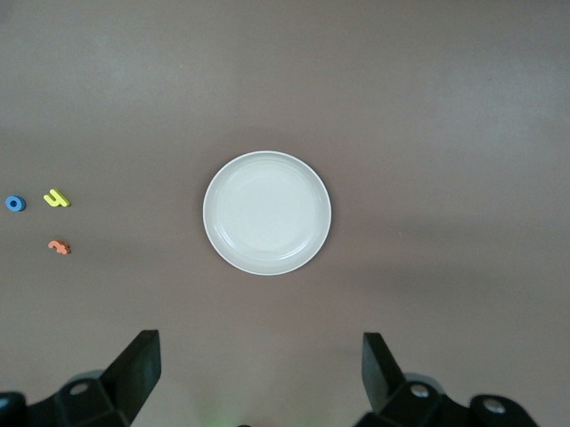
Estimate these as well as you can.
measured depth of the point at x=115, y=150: 53.8 centimeters
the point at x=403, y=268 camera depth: 57.8 centimeters
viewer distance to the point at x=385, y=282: 58.4 centimeters
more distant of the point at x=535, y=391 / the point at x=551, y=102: The point at x=535, y=391
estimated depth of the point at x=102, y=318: 60.5 centimeters
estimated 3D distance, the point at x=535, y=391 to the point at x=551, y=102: 51.1 centimeters
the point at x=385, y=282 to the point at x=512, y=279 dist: 21.7 centimeters
